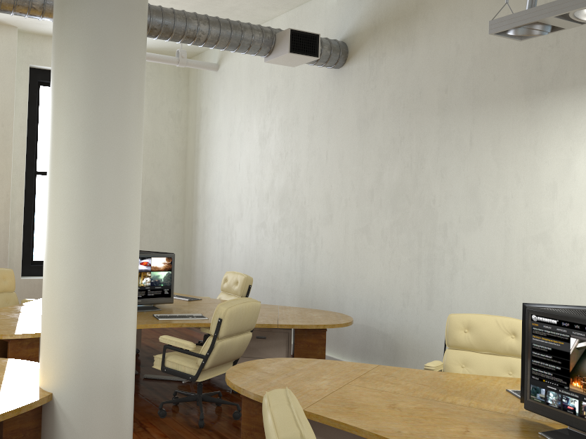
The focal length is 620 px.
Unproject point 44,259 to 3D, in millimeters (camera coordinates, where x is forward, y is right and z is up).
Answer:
(3168, -1318, -216)

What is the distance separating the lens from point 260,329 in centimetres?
598

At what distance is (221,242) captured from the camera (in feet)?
31.3

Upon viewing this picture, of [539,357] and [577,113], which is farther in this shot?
[577,113]

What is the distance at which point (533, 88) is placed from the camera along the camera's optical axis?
17.9ft

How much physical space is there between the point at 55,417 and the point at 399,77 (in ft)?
16.1

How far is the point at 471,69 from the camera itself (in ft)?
19.5

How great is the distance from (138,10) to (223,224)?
6.40 metres

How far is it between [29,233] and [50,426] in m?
6.85

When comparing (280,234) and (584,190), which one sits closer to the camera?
(584,190)

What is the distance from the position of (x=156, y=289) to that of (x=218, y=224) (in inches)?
140

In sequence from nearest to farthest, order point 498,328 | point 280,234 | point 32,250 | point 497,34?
point 497,34, point 498,328, point 280,234, point 32,250

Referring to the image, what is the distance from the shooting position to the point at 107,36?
3079mm

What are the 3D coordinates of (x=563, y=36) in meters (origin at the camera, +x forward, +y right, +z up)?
(5.26, 2.06, 1.43)

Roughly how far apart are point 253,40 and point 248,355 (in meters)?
3.24

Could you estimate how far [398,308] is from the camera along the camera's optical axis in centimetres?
659

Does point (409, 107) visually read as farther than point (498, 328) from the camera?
Yes

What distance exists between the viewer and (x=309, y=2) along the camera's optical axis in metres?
7.90

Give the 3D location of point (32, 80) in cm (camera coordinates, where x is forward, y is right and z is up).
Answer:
(922, -406, 219)

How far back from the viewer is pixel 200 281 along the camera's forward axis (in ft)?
33.0

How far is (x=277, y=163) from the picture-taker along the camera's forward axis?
8.39 meters

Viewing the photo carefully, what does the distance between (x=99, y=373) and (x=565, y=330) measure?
2218 millimetres

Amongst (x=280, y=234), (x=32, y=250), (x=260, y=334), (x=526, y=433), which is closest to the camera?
(x=526, y=433)
